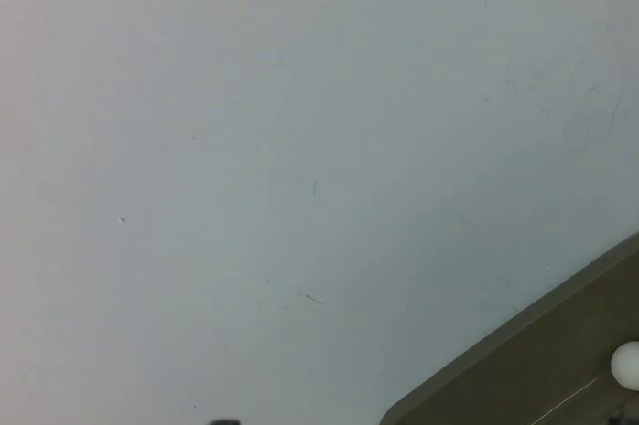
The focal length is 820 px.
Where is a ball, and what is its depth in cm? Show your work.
Location: (634, 363)
Edge pixels: (636, 342), (636, 390)
Apparent size = 390 - 342 = 48 px
Real size ≈ 3.9 cm
Depth = focal length · real size / apparent size = 820 · 3.9 / 48 = 66.6 cm
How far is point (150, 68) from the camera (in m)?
0.43
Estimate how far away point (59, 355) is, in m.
0.48
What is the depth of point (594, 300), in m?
0.67
